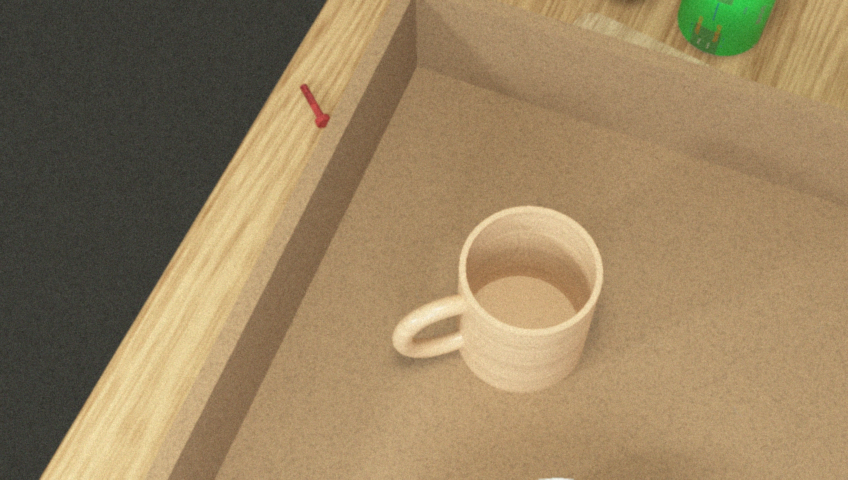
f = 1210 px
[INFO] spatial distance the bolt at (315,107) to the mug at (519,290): 16.7 centimeters
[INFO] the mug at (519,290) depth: 66.0 centimeters
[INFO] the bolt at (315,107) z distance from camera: 71.6 centimeters
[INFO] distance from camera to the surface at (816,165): 66.6 centimeters
